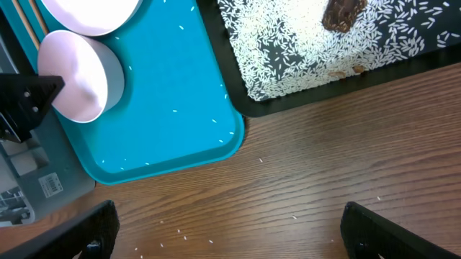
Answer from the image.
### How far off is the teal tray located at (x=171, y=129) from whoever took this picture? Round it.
The teal tray located at (x=171, y=129) lies at roughly 0.33 metres from the camera.

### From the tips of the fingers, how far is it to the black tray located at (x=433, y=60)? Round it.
The distance from the fingertips to the black tray located at (x=433, y=60) is 0.24 metres.

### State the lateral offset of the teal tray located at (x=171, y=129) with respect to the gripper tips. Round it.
The horizontal offset in the image from the tool tip to the teal tray located at (x=171, y=129) is 0.08 metres to the left.

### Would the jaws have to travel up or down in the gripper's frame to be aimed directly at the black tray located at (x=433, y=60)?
For pointing at the black tray located at (x=433, y=60), the required vertical shift in the gripper's frame is up.

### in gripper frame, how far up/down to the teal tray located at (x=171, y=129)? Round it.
For the arm to point straight at the teal tray located at (x=171, y=129), its up/down shift in gripper coordinates is 0.07 metres down.

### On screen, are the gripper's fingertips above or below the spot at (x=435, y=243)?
The gripper's fingertips appear above the spot at (x=435, y=243) in the photo.

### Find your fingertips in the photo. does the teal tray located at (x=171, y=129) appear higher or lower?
In the photo, the teal tray located at (x=171, y=129) appears higher than the fingertips.

